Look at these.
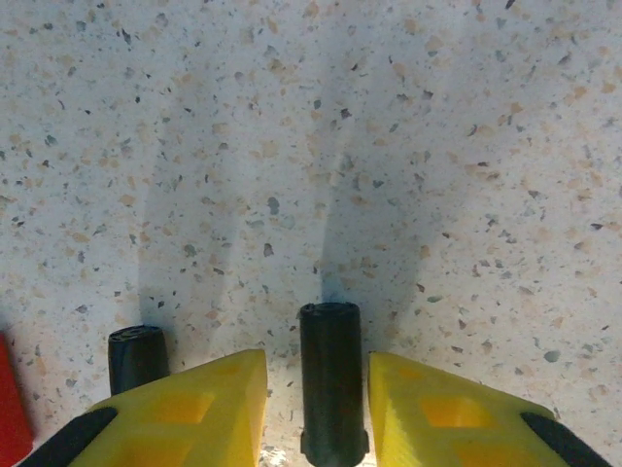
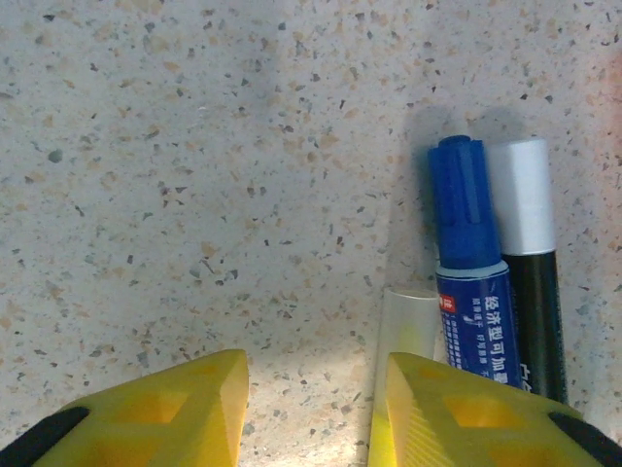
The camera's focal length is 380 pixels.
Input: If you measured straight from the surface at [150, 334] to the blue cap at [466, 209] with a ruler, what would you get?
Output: 4 inches.
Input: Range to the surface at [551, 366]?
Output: 4 inches.
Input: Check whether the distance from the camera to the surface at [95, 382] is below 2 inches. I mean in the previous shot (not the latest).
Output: No.
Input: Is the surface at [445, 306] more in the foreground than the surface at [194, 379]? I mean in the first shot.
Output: No.
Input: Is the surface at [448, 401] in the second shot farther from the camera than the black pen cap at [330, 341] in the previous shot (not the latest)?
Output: No.
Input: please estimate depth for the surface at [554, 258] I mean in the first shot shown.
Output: 4 inches.
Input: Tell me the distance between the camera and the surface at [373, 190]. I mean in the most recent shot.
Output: 4 inches.
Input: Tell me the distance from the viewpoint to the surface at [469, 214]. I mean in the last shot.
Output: 4 inches.
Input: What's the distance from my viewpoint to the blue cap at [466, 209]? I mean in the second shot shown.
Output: 4 inches.
